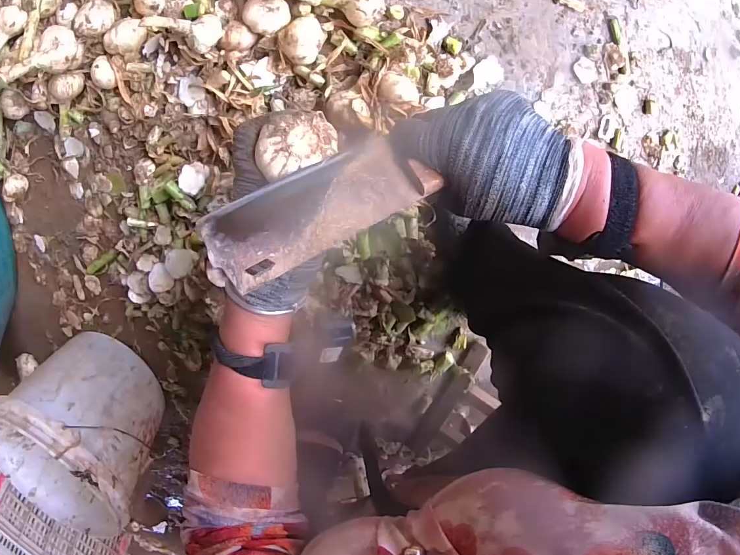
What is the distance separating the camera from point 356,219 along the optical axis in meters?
0.242

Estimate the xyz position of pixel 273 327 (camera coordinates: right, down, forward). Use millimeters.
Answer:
(-68, 35, 278)

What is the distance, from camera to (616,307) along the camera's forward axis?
0.199 meters

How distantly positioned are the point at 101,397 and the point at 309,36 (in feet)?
1.749

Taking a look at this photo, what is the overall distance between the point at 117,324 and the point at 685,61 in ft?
3.379

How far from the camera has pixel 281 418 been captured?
0.298 meters

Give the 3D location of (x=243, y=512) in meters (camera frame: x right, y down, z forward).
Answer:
(-0.095, 0.180, 0.257)

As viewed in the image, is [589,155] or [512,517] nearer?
[512,517]

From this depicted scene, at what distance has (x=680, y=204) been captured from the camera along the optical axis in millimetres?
212

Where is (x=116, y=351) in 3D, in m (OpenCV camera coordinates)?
(-0.399, 0.123, 0.539)

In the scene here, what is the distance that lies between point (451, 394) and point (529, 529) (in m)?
0.502

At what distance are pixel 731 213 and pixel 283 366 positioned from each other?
1.151ft

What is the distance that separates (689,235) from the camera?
0.213 metres

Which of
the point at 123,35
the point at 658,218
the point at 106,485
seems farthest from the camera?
the point at 106,485

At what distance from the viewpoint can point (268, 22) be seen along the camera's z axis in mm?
353

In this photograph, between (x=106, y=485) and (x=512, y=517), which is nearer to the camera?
(x=512, y=517)

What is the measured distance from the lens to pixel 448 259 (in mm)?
517

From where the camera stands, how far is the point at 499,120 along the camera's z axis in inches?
9.15

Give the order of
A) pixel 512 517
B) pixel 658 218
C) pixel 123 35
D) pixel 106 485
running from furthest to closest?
pixel 106 485
pixel 123 35
pixel 658 218
pixel 512 517

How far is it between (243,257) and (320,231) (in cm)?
4.8

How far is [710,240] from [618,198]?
0.082m

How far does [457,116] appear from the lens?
0.235m
